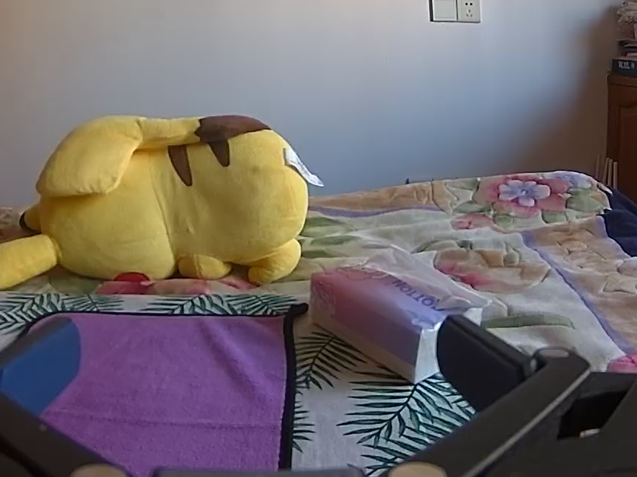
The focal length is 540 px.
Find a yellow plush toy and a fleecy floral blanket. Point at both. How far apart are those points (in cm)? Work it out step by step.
Yellow plush toy: pixel (150, 198), depth: about 67.6 cm
Fleecy floral blanket: pixel (528, 240), depth: about 72.9 cm
Gap in the image plane: about 53.8 cm
Depth gap = 72.9 - 67.6 = 5.3 cm
Distance = sqrt(gap in the image plane^2 + depth gap^2) = sqrt(53.8^2 + 5.3^2) = 54.1 cm
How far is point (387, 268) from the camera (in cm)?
48.7
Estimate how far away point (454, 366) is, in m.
0.12
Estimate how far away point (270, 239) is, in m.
0.68
